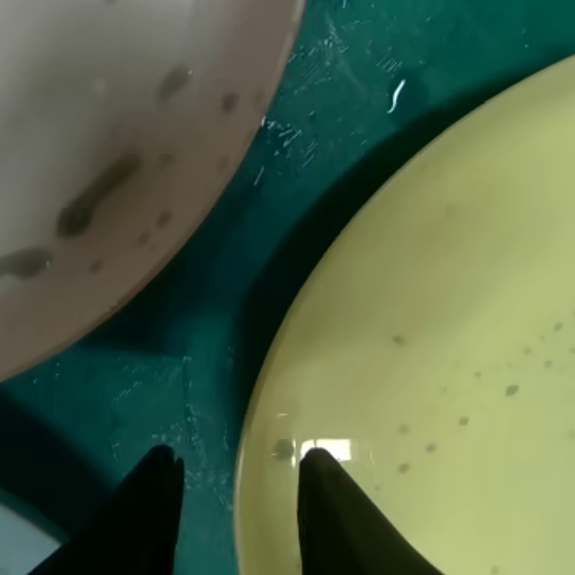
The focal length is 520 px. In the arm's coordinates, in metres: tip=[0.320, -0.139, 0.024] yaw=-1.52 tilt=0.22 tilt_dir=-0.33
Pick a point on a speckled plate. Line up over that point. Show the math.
Speckled plate: pixel (510, 360)
Where the gripper would land: (225, 402)
Error right in the picture ≈ 0.069 m
Error up in the picture ≈ 0.010 m
Picture right, in the arm's axes = (cos(yaw), sin(yaw)) = (cos(-1.52), sin(-1.52)) = (0.051, -0.999)
Picture up, in the arm's axes = (-sin(yaw), cos(yaw)) = (0.999, 0.051)
Move = error right × picture right + error up × picture up = 0.069 × (0.051, -0.999) + 0.010 × (0.999, 0.051) = (0.014, -0.068) m
Goal = tip + move = (0.320, -0.139) + (0.014, -0.068) = (0.334, -0.207) m
Length of the move = √(0.014² + (-0.068)²) = 0.069 m
Lined up to begin with (within 0.02 m)? 0.069 ≥ 0.02, so no
